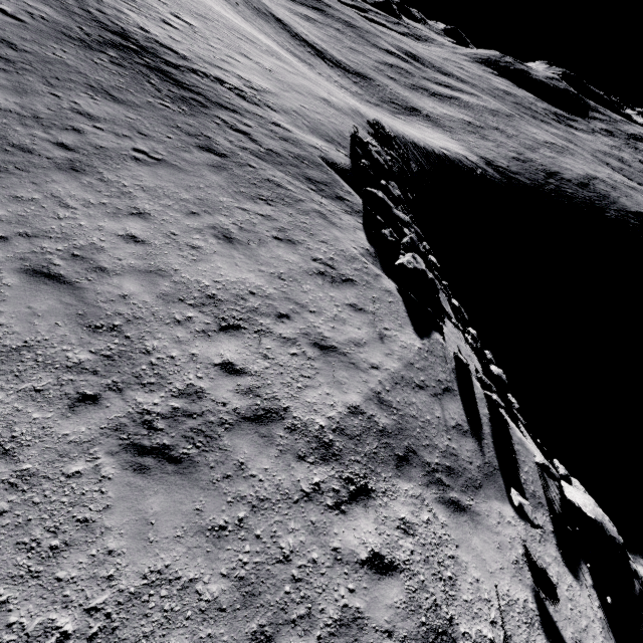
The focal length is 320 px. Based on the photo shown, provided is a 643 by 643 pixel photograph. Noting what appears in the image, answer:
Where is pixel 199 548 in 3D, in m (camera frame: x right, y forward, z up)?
(-1.65, 4.35, -3.07)

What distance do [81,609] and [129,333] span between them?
3977 millimetres

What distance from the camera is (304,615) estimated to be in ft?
14.0

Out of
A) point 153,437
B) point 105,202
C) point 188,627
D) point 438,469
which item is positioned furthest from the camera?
point 105,202

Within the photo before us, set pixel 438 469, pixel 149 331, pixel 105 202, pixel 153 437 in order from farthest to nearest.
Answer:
pixel 105 202
pixel 438 469
pixel 149 331
pixel 153 437

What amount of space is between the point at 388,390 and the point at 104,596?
581 cm

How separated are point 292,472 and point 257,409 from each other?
4.15 ft

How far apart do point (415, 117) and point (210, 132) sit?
6638 cm

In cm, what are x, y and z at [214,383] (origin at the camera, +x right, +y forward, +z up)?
(-198, 596, -115)

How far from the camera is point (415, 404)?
7.73 meters

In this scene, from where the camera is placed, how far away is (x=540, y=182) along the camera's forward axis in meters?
63.8

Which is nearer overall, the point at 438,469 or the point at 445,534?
the point at 445,534

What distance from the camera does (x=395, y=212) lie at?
14227 mm

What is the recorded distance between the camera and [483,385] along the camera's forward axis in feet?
31.1

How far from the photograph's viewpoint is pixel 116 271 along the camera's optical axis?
22.4 feet

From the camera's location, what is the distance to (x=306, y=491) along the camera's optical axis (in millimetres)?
5281

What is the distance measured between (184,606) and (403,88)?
9893cm

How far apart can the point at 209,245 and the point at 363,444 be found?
20.2ft

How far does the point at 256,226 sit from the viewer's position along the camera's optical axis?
972 cm

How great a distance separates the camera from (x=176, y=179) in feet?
32.1

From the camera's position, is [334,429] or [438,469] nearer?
[334,429]

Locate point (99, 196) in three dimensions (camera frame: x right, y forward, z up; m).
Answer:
(-5.59, 8.12, 3.16)

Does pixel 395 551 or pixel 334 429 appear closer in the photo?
pixel 395 551
